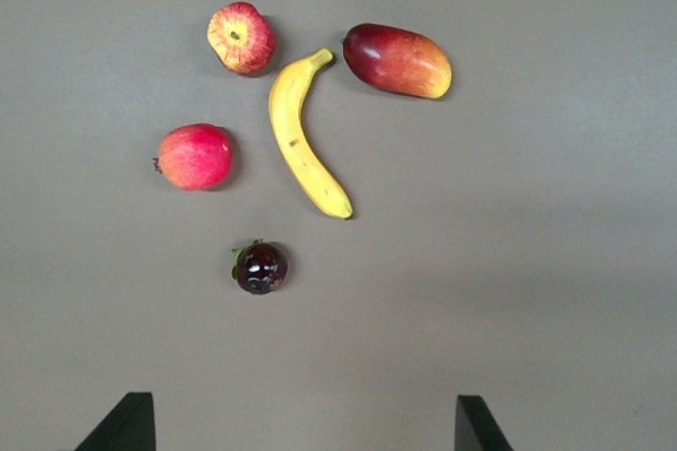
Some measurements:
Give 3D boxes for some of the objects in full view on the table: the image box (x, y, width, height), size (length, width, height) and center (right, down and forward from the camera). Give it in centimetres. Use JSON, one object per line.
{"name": "yellow banana", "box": [269, 47, 83, 172], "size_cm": [18.6, 7.4, 4.2], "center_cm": [-3.1, -9.7, 58.1]}

